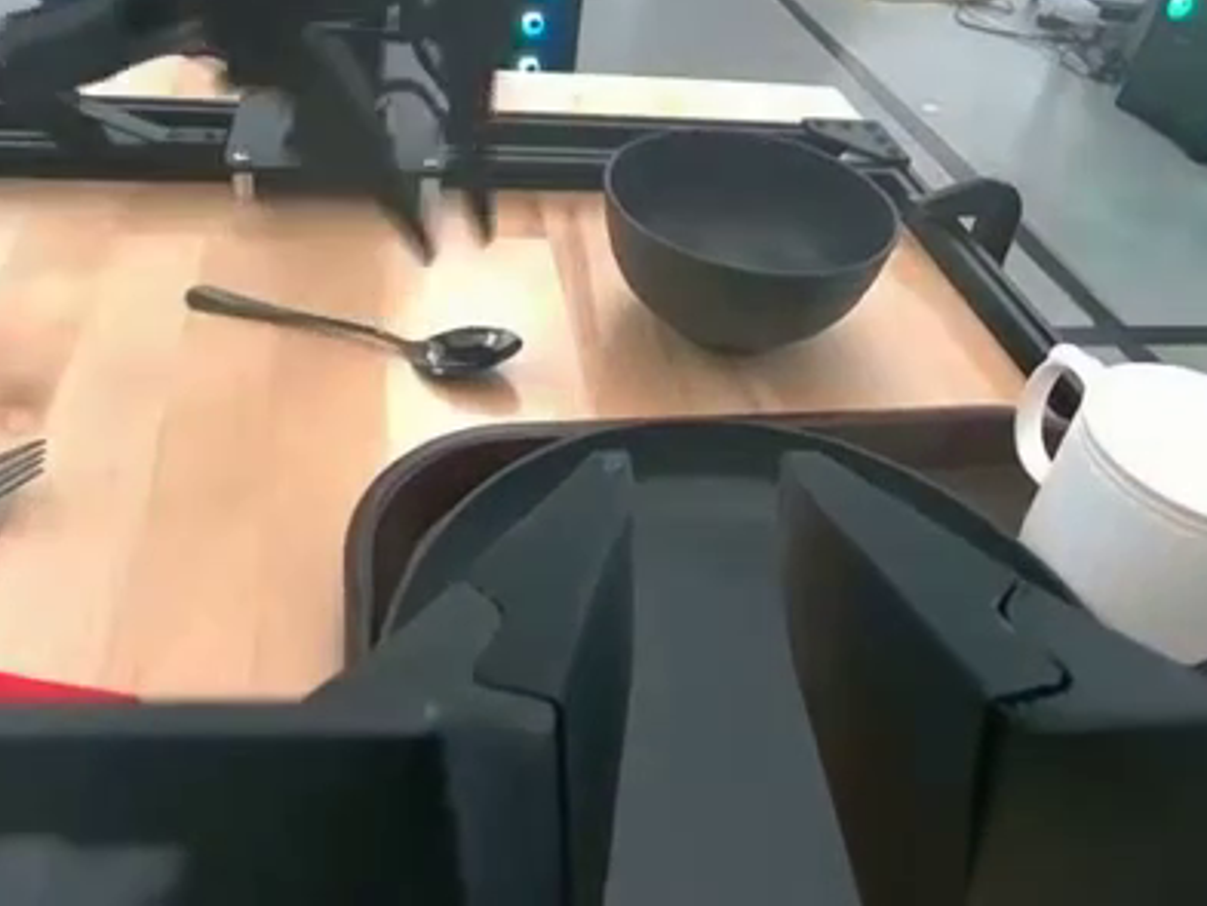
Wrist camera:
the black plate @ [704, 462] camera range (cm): 42.2
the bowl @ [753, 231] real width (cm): 14.4
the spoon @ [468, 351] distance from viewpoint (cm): 46.6
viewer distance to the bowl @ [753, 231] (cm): 56.3
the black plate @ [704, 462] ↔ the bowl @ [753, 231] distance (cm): 18.6
